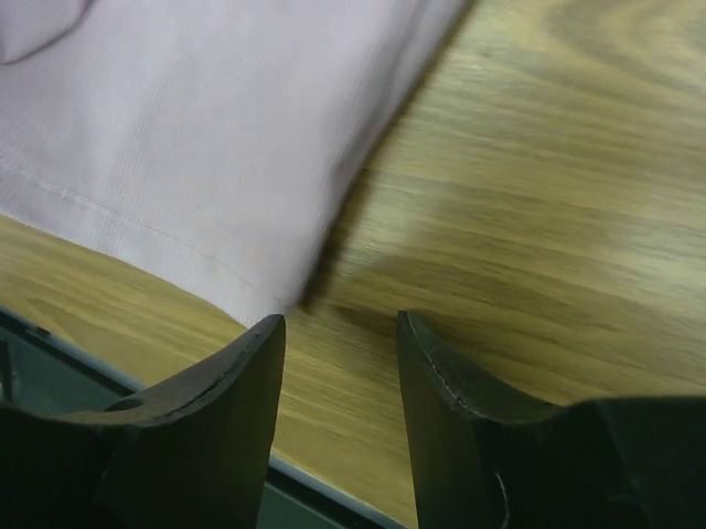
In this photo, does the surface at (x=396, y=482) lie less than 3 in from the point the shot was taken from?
no
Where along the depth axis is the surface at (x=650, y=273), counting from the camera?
I'd estimate 112 mm.
